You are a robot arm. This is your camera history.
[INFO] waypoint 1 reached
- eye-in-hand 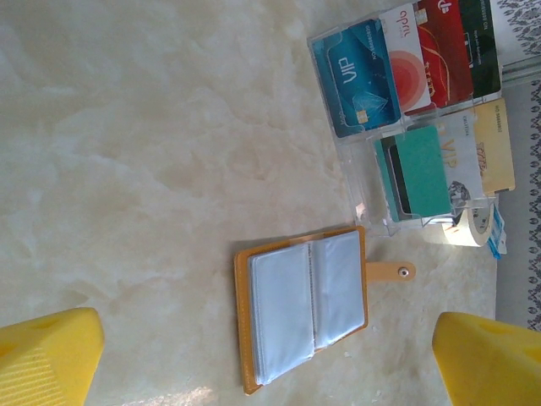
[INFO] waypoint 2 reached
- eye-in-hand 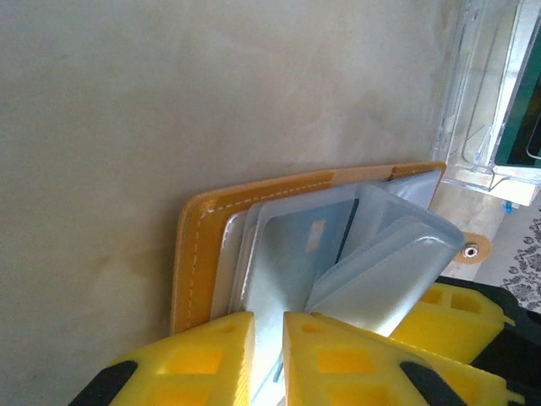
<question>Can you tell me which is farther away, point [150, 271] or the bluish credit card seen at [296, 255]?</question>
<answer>the bluish credit card seen at [296, 255]</answer>
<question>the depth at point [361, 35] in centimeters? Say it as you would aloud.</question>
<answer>ten centimetres</answer>
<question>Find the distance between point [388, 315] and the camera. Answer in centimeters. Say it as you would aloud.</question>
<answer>ten centimetres</answer>
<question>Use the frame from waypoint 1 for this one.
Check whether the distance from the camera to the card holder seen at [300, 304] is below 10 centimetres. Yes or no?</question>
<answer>no</answer>
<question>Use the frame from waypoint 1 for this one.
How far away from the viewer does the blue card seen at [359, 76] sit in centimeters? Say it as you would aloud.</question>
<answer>twenty-nine centimetres</answer>
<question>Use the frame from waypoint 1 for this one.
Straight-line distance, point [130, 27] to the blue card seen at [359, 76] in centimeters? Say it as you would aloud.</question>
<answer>nineteen centimetres</answer>
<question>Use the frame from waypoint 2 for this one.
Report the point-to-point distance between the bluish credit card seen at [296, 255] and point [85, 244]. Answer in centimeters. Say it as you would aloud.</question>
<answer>six centimetres</answer>
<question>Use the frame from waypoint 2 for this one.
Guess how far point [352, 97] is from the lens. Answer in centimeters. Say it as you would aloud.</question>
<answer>eleven centimetres</answer>
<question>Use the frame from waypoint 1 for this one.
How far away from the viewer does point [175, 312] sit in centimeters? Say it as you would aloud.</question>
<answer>twenty-one centimetres</answer>
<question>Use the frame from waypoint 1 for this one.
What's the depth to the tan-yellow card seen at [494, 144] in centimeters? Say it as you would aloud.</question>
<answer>thirty-one centimetres</answer>
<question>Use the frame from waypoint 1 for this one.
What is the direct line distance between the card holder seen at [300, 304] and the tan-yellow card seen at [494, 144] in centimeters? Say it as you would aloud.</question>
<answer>twenty-four centimetres</answer>
